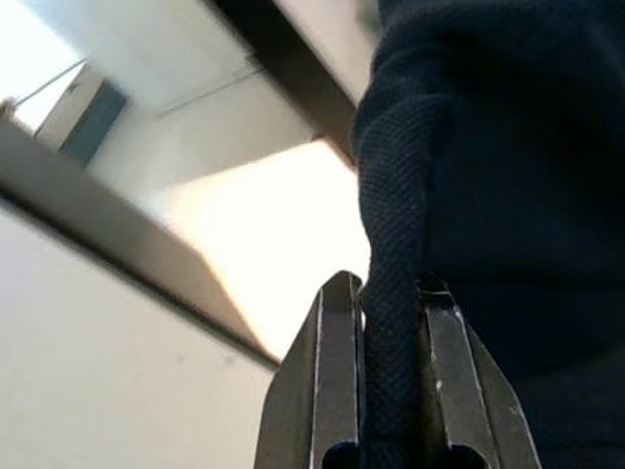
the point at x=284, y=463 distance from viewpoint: 0.066 m
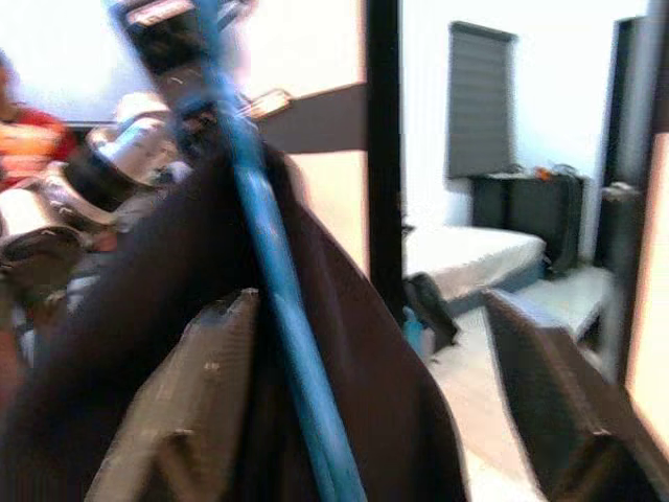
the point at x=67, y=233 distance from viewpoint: 0.353 m
